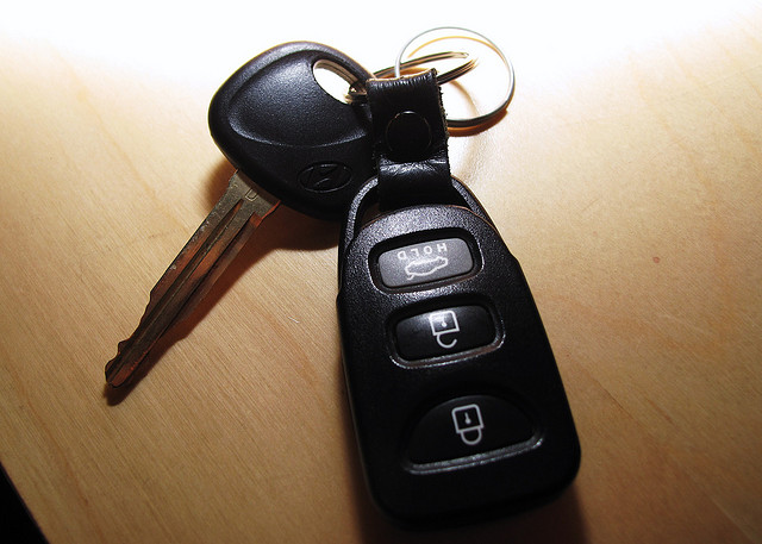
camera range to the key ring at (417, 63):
6.1 inches
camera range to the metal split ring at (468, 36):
6.4 inches
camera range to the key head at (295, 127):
5.5 inches
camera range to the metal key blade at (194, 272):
5.4 inches
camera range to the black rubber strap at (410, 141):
5.3 inches
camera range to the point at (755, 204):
5.5 inches
